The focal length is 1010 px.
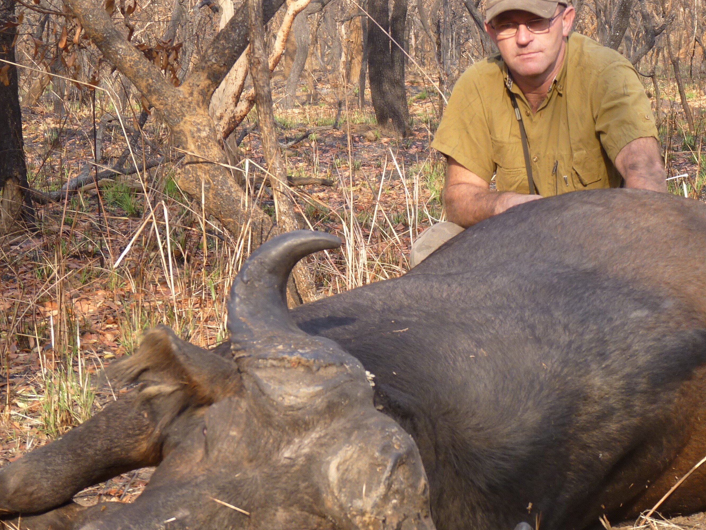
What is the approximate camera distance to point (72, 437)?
2986 mm

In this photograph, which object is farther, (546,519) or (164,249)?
(164,249)

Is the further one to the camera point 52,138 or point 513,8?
point 52,138

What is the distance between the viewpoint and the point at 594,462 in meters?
3.03

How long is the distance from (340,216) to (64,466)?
113 inches

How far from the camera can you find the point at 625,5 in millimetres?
8912

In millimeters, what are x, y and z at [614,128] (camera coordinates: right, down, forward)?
(1165, -608, 4459)

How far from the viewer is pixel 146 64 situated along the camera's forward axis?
18.3ft

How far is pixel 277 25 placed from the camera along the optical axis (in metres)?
18.6

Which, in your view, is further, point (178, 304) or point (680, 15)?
point (680, 15)

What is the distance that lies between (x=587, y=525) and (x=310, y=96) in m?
14.0

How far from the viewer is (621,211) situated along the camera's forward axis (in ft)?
12.2

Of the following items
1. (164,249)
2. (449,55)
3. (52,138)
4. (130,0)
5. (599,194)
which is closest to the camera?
(599,194)

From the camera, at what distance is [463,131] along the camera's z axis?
4.85m

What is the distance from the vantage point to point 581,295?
3.27 metres

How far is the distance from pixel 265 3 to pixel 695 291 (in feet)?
11.6

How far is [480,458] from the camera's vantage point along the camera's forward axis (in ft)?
9.24

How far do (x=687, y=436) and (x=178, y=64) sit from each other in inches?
202

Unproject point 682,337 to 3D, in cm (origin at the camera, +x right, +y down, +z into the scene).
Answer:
(105, 23, 318)

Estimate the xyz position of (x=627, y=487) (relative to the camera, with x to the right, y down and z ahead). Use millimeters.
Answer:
(894, 723, 3221)

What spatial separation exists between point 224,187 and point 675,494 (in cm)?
306

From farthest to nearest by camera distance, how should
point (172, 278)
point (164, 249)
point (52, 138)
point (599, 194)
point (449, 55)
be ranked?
1. point (449, 55)
2. point (52, 138)
3. point (164, 249)
4. point (172, 278)
5. point (599, 194)

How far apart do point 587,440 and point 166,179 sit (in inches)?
166
